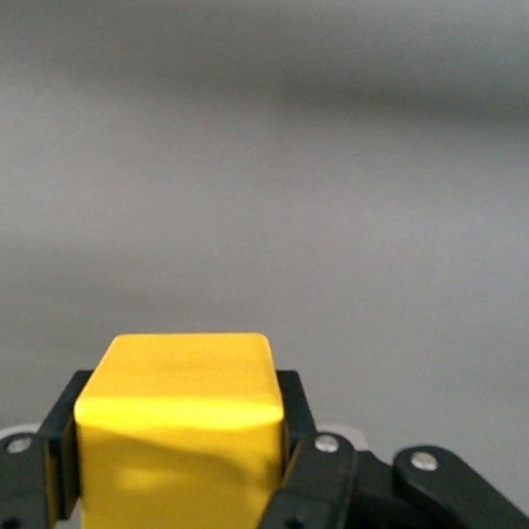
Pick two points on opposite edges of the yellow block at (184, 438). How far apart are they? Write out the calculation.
Physical size ≈ 4.7 cm
Opposite edges: (78, 438), (282, 438)
Apparent size = 282 − 78 = 204 px
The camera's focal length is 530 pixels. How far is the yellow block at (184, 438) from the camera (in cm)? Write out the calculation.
Distance from the camera = focal length × physical size ÷ apparent size = 530 × 4.7 ÷ 204 = 12.2 cm
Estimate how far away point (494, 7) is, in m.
0.469
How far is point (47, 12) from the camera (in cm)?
49.6
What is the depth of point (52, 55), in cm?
50.0
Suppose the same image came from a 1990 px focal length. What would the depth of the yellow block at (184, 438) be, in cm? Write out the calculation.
Distance from the camera = focal length × physical size ÷ apparent size = 1990 × 4.7 ÷ 204 = 45.8 cm
